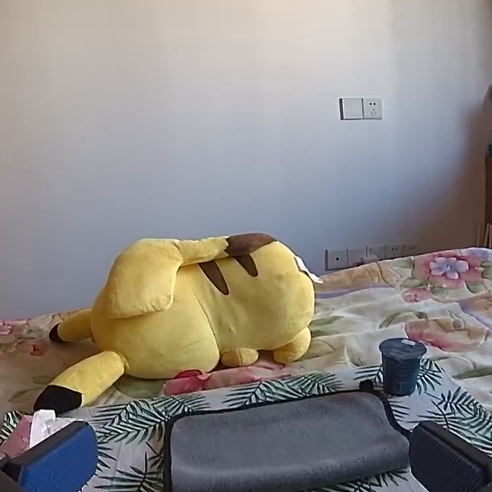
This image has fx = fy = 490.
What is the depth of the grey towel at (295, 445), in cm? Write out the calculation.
Physical size ≈ 28.2 cm
Opposite edges: (164, 464), (400, 430)
Apparent size = √((400 - 164)² + (464 - 430)²) = 238 px
Distance = focal length · physical size / apparent size = 490 · 28.2 / 238 = 58.1 cm
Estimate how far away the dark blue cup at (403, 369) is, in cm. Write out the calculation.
Physical size ≈ 8.1 cm
Opposite edges: (403, 338), (403, 395)
Apparent size = 395 - 338 = 57 px
Distance = focal length · physical size / apparent size = 490 · 8.1 / 57 = 69.6 cm
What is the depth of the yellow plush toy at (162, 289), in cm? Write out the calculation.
Physical size ≈ 21.8 cm
Opposite edges: (151, 239), (180, 371)
Apparent size = √((180 - 151)² + (371 - 239)²) = 135 px
Distance = focal length · physical size / apparent size = 490 · 21.8 / 135 = 79.1 cm
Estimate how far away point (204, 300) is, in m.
0.778
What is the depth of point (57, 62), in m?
1.428
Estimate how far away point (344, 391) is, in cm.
66.3
